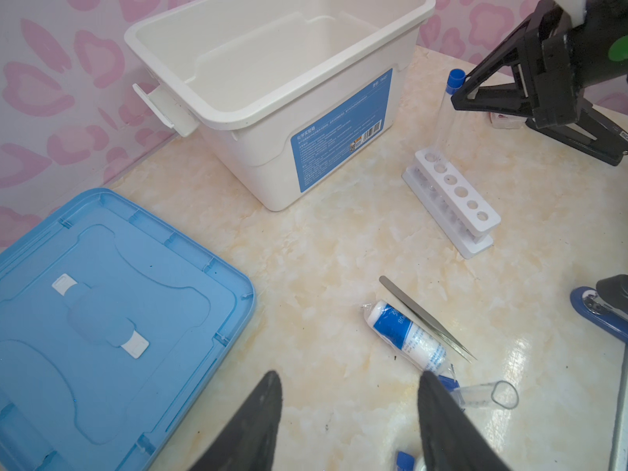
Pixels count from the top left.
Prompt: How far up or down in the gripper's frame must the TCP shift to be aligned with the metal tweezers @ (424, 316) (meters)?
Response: Shift 0.129 m down.

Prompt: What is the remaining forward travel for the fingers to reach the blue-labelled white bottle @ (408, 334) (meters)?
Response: Something like 0.140 m.

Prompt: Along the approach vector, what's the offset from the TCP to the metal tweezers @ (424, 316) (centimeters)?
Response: Approximately 17.1 cm.

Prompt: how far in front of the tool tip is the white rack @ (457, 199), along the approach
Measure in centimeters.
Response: Looks like 25.6 cm.

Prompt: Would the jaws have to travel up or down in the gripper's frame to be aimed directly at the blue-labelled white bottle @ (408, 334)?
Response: Move down.

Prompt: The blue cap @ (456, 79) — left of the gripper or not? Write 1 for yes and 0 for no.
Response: 0

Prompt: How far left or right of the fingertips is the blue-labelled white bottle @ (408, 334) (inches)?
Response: Around 2.6 in to the right.

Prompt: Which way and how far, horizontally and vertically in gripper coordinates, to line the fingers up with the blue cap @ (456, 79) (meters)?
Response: The in-plane displacement from the gripper axis to the blue cap @ (456, 79) amounts to 0.116 m to the right and 0.100 m up.

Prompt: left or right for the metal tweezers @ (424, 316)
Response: It's right for the metal tweezers @ (424, 316).

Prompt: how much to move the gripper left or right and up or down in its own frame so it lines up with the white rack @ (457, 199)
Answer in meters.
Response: Shift 0.146 m to the right and 0.026 m down.

